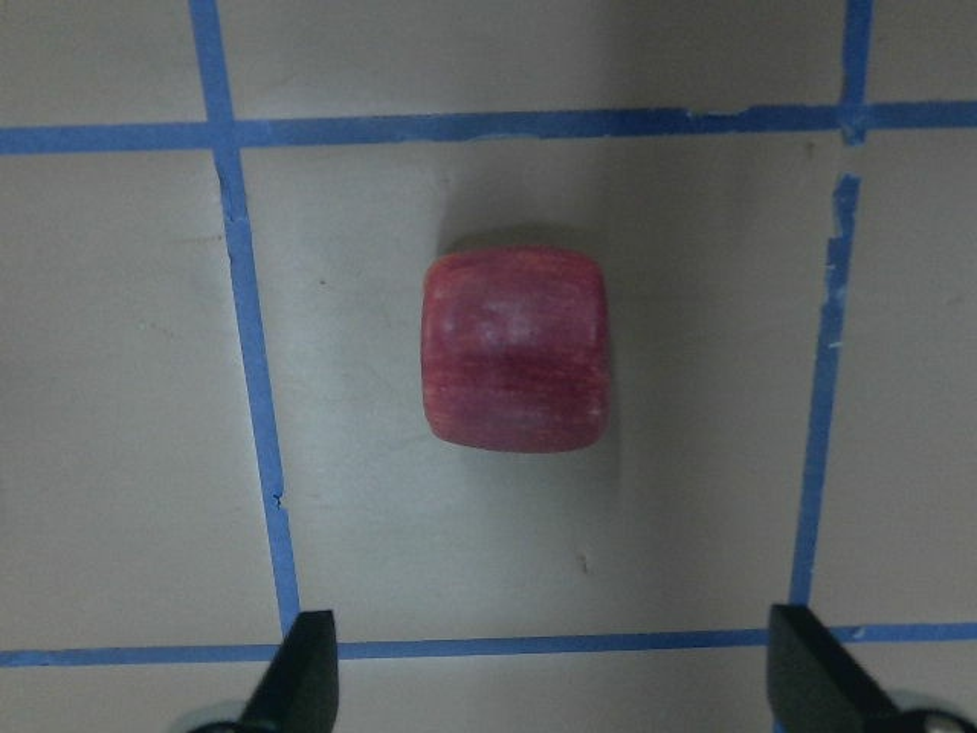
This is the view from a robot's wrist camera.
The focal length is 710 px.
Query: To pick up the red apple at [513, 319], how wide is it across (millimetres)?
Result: 64 millimetres
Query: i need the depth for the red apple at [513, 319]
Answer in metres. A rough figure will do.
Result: 0.23 metres
